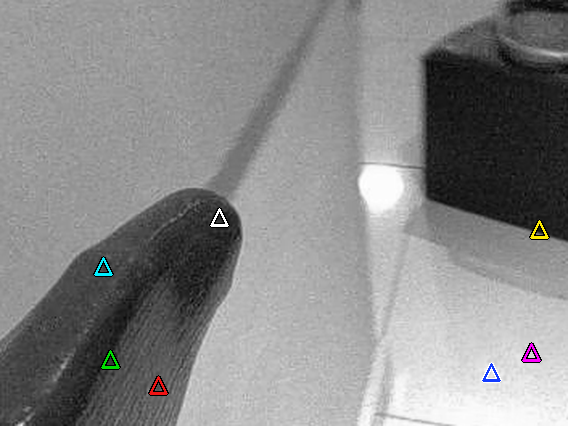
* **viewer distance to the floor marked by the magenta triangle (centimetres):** 85
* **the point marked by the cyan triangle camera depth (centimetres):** 8
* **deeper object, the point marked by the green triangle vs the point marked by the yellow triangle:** point marked by the yellow triangle
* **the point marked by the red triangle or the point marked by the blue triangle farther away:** point marked by the blue triangle
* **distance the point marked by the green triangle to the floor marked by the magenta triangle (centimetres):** 87
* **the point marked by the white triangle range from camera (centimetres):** 10
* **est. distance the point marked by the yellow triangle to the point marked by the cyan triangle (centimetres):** 97
